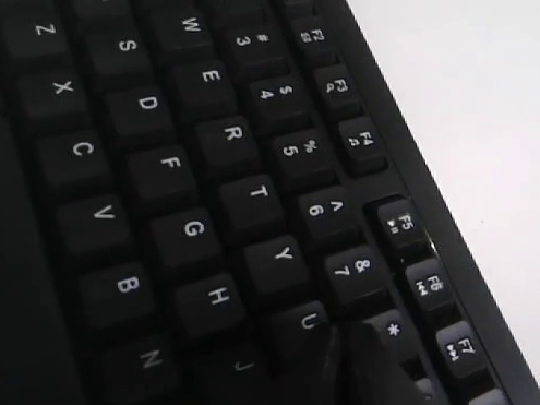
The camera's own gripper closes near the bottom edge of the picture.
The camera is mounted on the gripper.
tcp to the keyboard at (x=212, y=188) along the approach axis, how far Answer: Roughly 4.0 centimetres ahead of the tips.
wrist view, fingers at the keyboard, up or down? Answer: That's a move up.
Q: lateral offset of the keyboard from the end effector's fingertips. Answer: About 3.5 centimetres left, I think.
